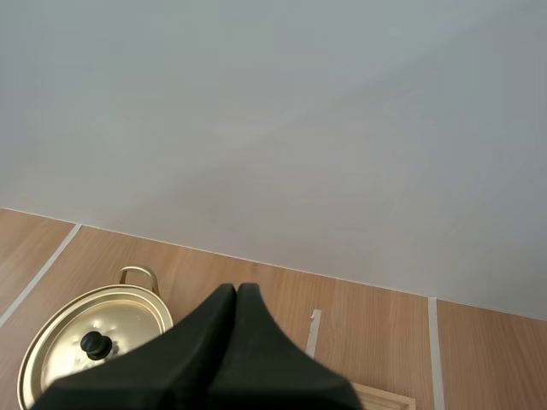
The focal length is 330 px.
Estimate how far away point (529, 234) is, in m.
0.357
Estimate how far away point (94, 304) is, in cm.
42.7
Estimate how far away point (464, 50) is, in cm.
24.2
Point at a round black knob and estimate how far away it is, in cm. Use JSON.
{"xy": [96, 345], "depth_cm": 36.1}
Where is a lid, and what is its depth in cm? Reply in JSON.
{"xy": [107, 322], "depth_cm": 40.7}
